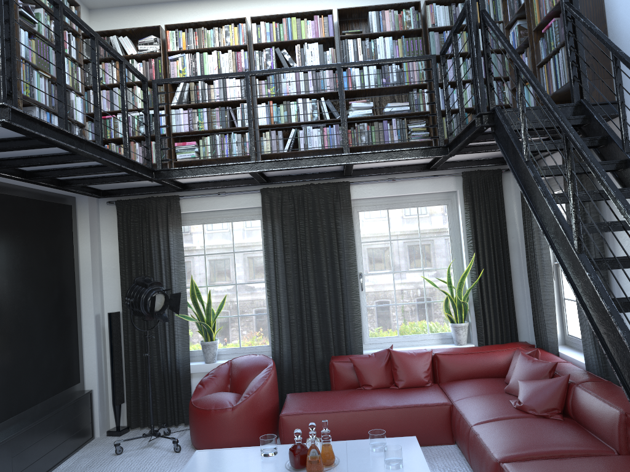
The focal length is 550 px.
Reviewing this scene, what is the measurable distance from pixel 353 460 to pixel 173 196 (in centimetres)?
326

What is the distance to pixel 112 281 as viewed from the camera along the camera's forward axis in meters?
5.80

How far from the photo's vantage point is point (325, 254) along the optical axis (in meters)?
5.62

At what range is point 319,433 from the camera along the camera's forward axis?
4.53 meters

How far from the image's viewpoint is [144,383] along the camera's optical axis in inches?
222

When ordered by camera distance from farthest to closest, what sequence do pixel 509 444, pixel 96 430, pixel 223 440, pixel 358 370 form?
pixel 96 430 → pixel 358 370 → pixel 223 440 → pixel 509 444

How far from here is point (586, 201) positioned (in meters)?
3.03

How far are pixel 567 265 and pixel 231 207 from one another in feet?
12.4

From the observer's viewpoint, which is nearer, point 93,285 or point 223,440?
point 223,440

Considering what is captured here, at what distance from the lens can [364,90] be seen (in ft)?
18.2

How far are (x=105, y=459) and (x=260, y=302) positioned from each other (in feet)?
6.70

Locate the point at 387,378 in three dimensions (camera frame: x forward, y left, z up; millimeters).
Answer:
(5029, -673, -1521)

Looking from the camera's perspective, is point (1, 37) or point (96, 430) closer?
point (1, 37)

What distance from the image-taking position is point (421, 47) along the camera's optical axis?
5557 millimetres

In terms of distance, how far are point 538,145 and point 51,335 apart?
434 cm

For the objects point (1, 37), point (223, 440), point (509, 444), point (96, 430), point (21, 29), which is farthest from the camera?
point (96, 430)

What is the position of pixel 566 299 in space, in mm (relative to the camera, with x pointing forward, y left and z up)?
(5110, -2356, -802)

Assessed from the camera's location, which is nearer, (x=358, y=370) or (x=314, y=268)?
(x=358, y=370)

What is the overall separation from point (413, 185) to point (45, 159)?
3492 millimetres

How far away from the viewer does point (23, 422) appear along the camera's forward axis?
4382mm

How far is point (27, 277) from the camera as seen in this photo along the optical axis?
462 centimetres

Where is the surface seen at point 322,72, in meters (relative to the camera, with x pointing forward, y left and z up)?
(5.59, -0.08, 1.45)

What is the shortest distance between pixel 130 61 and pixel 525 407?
16.0 feet
